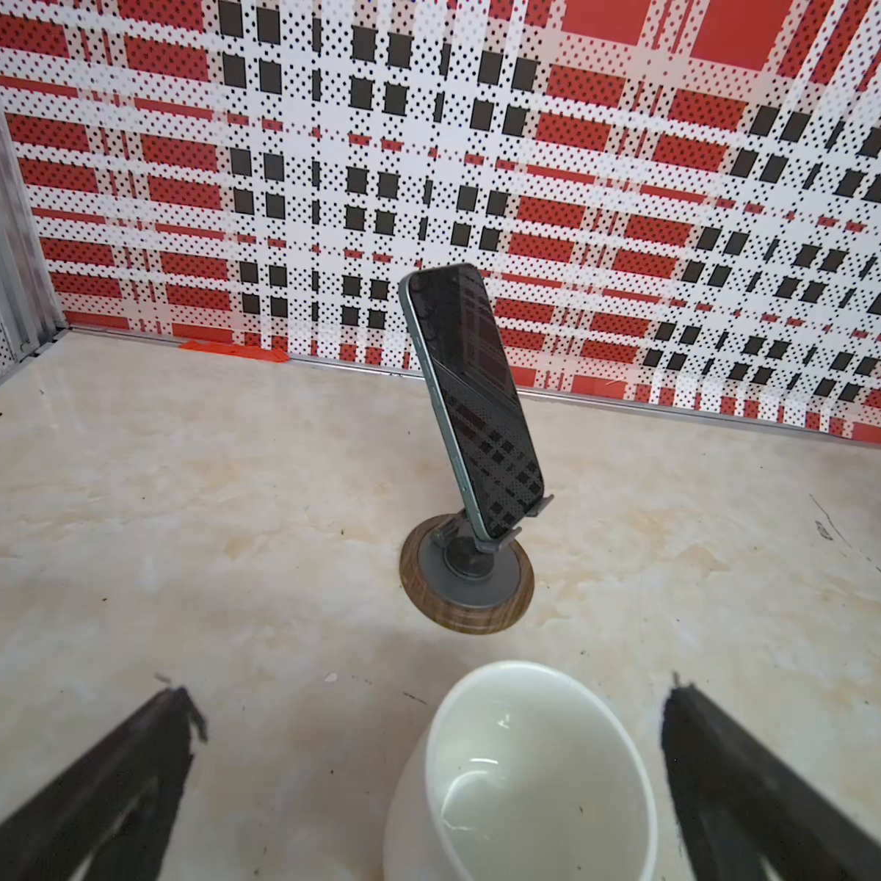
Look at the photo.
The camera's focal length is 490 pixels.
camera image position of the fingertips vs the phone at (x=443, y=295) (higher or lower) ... Lower
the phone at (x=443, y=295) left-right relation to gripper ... Right
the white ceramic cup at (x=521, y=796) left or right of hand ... Right
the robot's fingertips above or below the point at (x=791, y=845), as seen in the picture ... Above
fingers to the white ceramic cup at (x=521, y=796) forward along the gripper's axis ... 2.8in
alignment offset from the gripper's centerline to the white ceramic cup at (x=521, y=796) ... Right by 1.8in; down by 6.1in
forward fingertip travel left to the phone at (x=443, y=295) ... 8.5in
